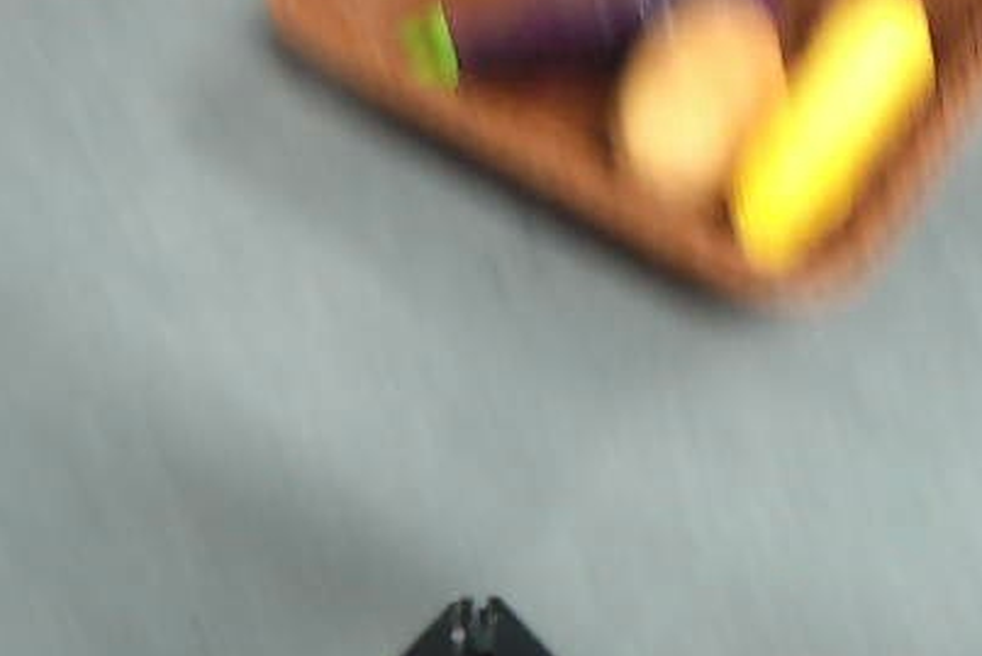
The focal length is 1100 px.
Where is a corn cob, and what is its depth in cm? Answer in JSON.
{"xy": [837, 113], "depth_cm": 43.9}
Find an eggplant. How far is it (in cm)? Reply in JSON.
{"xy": [593, 8], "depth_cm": 49.4}
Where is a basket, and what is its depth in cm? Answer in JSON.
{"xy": [386, 57], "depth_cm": 47.7}
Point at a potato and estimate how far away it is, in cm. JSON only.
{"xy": [698, 89], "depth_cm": 45.0}
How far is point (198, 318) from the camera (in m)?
0.490
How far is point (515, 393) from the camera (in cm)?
45.8
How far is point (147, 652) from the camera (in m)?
0.423
